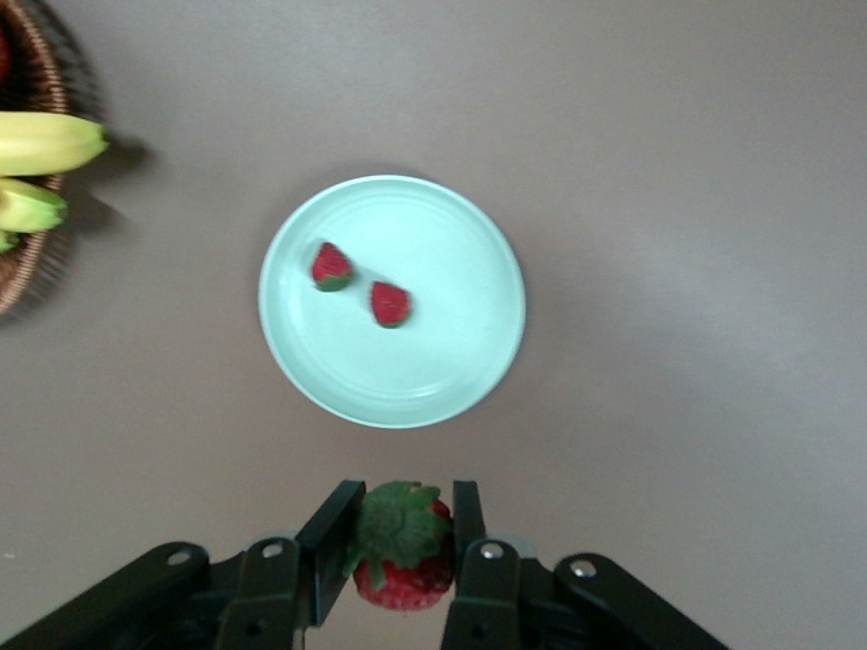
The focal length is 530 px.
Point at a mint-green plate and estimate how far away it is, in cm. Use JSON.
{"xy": [411, 233], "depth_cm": 39.8}
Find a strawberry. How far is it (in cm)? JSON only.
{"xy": [401, 547], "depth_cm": 12.7}
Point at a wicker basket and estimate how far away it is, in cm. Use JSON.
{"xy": [34, 84], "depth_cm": 35.6}
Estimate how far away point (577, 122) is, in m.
0.375
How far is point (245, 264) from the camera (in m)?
0.414
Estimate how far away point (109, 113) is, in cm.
37.9
